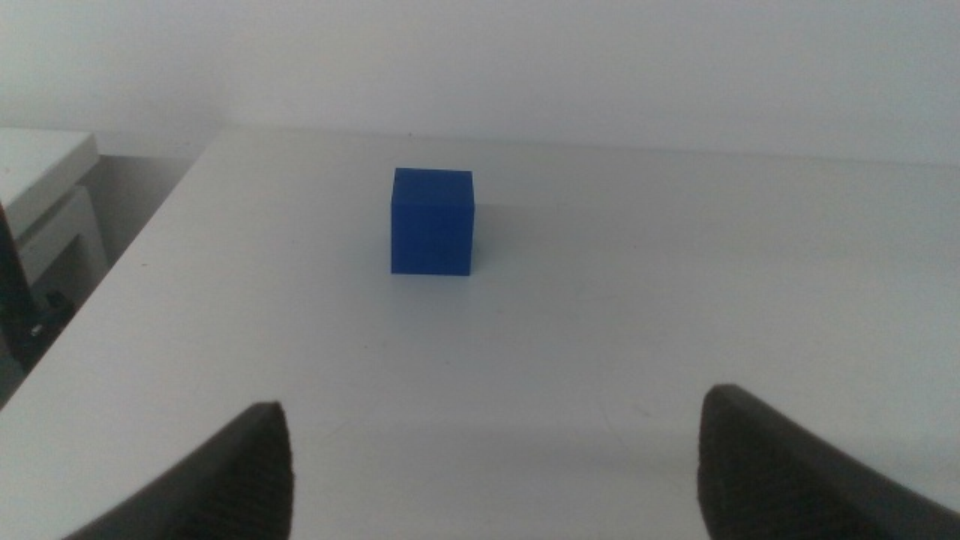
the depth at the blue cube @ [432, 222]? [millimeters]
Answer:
Depth: 414 millimeters.
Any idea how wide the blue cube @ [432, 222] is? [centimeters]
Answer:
Roughly 4.9 centimeters.
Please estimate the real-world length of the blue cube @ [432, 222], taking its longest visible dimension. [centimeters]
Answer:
I'd say 7.0 centimeters.
